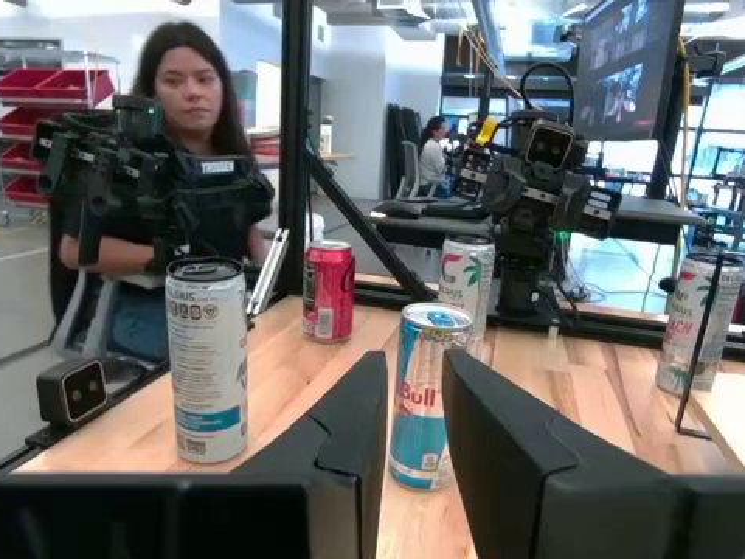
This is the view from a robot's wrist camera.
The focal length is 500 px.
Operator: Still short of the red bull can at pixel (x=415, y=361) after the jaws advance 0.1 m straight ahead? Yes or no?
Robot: Yes.
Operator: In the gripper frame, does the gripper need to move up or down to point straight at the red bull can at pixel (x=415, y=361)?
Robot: Down.
